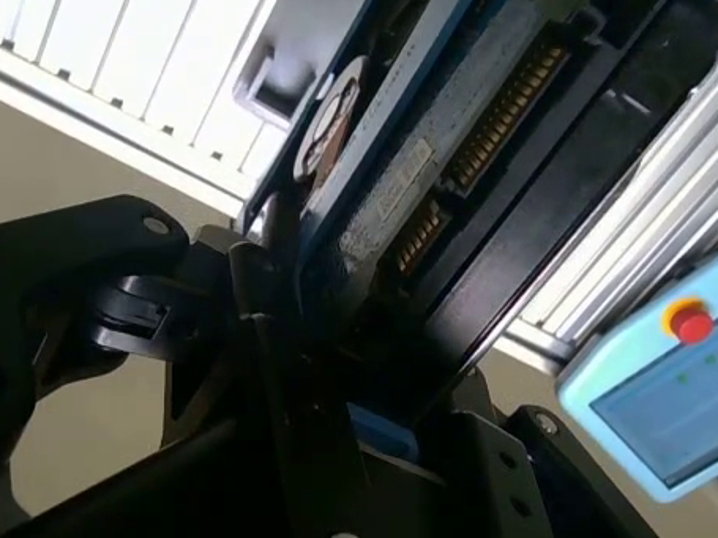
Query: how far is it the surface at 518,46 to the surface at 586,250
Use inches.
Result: 18.2 inches.
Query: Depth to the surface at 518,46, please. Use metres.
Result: 0.101 metres.
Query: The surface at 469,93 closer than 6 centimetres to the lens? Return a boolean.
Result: False
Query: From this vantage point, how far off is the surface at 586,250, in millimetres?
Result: 533 millimetres.
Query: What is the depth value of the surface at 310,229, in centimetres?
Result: 13.8 centimetres.
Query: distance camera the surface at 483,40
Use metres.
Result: 0.111 metres.
